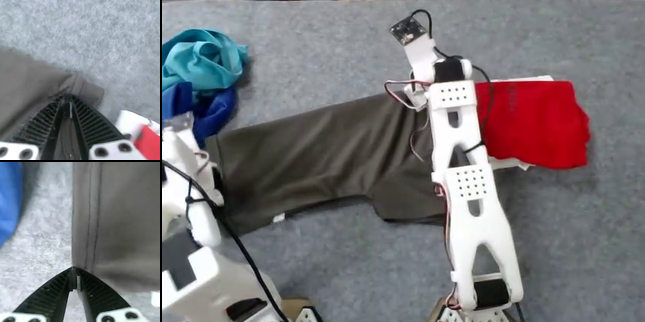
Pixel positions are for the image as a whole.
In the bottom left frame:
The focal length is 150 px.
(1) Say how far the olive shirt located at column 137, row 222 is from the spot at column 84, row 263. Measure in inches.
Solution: 2.2
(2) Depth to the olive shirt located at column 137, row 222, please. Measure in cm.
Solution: 11.2
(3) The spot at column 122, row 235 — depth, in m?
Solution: 0.118
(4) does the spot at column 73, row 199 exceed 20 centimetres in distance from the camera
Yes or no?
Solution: No.
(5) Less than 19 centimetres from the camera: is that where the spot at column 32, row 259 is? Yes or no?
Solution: Yes.
